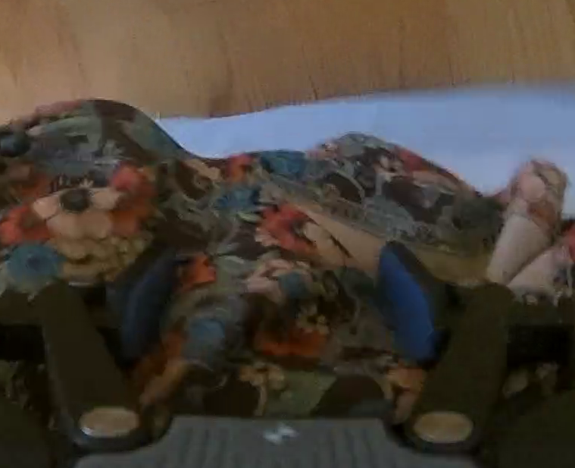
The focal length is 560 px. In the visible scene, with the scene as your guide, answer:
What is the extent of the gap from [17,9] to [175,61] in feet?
0.51

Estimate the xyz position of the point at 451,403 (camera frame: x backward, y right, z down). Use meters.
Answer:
(-0.065, 0.020, 0.021)

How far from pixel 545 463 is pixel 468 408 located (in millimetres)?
12

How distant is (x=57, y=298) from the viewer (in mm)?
88

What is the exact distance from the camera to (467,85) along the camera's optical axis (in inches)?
12.55

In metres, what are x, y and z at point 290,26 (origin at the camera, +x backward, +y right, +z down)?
(-0.338, 0.002, -0.129)

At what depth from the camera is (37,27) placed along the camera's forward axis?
0.41 metres

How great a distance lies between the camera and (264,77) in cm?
37.4

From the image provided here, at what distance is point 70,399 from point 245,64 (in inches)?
13.20

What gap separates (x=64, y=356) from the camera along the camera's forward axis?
0.07 metres

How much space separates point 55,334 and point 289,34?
11.87 inches

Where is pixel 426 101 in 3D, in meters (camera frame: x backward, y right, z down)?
(-0.337, 0.087, -0.080)

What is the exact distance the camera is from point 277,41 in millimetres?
349

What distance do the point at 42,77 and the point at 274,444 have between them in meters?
0.47

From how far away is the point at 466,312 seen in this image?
86 millimetres

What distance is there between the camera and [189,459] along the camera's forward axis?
5.8 centimetres

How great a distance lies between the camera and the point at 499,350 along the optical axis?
0.07 metres
